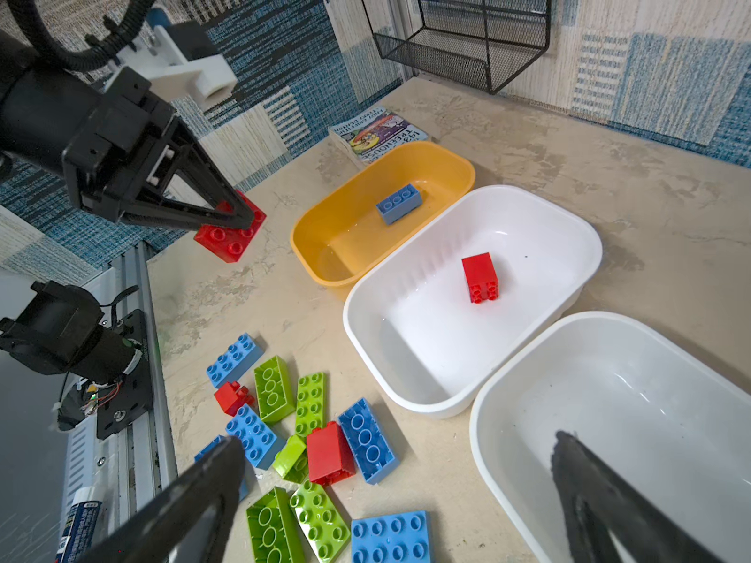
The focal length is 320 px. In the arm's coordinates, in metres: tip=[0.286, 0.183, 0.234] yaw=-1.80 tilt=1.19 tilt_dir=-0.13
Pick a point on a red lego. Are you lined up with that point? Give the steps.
Red lego: pixel (333, 466)
Going straight down, the gripper lands at: (464, 524)
Offset right in the image: about -0.107 m
Offset up in the image: about 0.041 m
Image right, in the arm's axes = (cos(yaw), sin(yaw)) = (cos(-1.80), sin(-1.80)) = (-0.227, -0.974)
Image up, in the arm's axes = (-sin(yaw), cos(yaw)) = (0.974, -0.227)
Move = offset right * image right + offset up * image up = -0.107 * (-0.227, -0.974) + 0.041 * (0.974, -0.227) = (0.064, 0.095) m
Target = tip + move = (0.286, 0.183) + (0.064, 0.095) = (0.350, 0.278) m
Distance to move = sqrt(0.064^2 + 0.095^2) = 0.115 m
Lined up (within 0.02 m)? 0.115 >= 0.02, so no
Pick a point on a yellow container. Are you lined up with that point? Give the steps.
Yellow container: pixel (342, 237)
Going straight down, the gripper lands at: (464, 524)
Offset right in the image: about -0.137 m
Offset up in the image: about 0.342 m
Image right, in the arm's axes = (cos(yaw), sin(yaw)) = (cos(-1.80), sin(-1.80)) = (-0.227, -0.974)
Image up, in the arm's axes = (-sin(yaw), cos(yaw)) = (0.974, -0.227)
Move = offset right * image right + offset up * image up = -0.137 * (-0.227, -0.974) + 0.342 * (0.974, -0.227) = (0.364, 0.056) m
Target = tip + move = (0.286, 0.183) + (0.364, 0.056) = (0.650, 0.239) m
Distance to move = sqrt(0.364^2 + 0.056^2) = 0.368 m
Lined up (within 0.02 m)? 0.368 >= 0.02, so no
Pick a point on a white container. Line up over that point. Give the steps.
White container: pixel (432, 343)
Going straight down, the gripper lands at: (464, 524)
Offset right in the image: about -0.012 m
Offset up in the image: about 0.153 m
Image right, in the arm's axes = (cos(yaw), sin(yaw)) = (cos(-1.80), sin(-1.80)) = (-0.227, -0.974)
Image up, in the arm's axes = (-sin(yaw), cos(yaw)) = (0.974, -0.227)
Move = offset right * image right + offset up * image up = -0.012 * (-0.227, -0.974) + 0.153 * (0.974, -0.227) = (0.152, -0.023) m
Target = tip + move = (0.286, 0.183) + (0.152, -0.023) = (0.438, 0.160) m
Distance to move = sqrt(0.152^2 + (-0.023)^2) = 0.154 m
Already lined up (within 0.02 m)? 0.154 >= 0.02, so no
